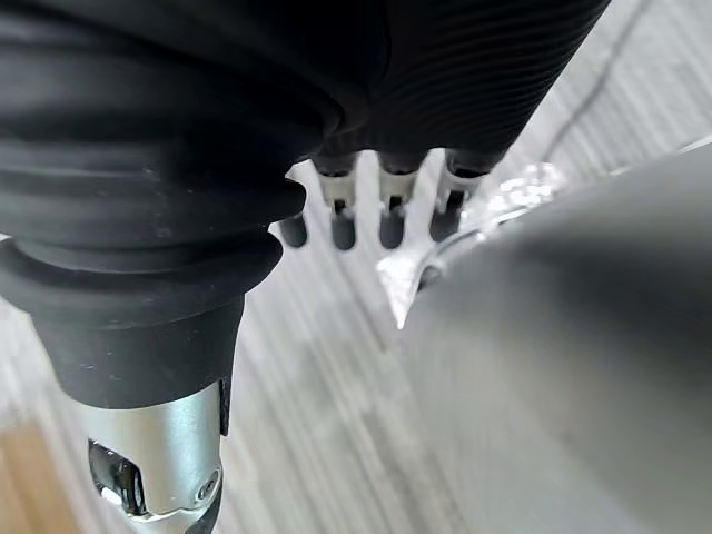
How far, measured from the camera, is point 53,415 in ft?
2.703

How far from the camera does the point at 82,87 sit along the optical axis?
0.038 metres

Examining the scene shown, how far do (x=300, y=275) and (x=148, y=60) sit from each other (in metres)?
0.582

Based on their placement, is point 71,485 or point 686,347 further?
point 71,485

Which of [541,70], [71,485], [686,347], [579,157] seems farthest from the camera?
[71,485]

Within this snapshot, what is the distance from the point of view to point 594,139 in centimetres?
55.0

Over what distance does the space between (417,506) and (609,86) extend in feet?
2.560

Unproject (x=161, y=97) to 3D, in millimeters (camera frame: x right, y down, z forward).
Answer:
(-24, -24, 42)

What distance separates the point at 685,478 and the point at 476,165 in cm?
14.3

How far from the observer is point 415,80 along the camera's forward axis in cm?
6.5

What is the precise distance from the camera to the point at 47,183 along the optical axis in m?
0.045

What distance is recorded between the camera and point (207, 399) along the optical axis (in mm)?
71

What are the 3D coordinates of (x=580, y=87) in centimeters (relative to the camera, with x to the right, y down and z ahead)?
(38.6, -32.6, 55.4)

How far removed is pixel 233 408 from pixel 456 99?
0.715 meters

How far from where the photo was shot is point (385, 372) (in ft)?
1.925

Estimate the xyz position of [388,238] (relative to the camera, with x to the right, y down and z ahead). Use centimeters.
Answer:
(2.1, -2.3, 17.7)

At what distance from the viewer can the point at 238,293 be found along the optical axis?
0.068 metres

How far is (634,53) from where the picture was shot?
21.17 inches

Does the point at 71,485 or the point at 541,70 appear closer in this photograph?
the point at 541,70

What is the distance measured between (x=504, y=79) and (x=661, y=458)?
0.527ft

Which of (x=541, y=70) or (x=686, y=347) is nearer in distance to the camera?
(x=541, y=70)

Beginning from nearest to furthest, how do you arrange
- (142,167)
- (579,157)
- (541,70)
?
(142,167), (541,70), (579,157)
